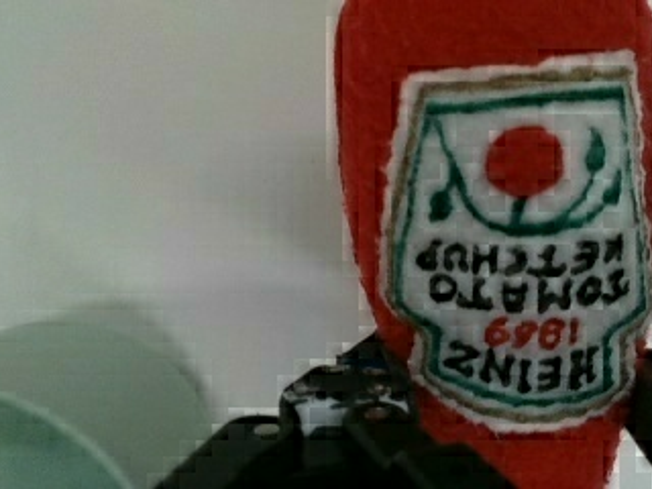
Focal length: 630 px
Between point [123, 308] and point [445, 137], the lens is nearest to point [445, 137].
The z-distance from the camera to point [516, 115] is 111 millimetres.
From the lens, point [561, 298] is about 120 millimetres away.
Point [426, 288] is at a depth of 122 millimetres.
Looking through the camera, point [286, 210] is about 219 millimetres away.
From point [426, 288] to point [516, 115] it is 37 millimetres.
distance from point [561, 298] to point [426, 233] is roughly 29 millimetres
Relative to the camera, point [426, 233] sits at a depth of 119 millimetres.
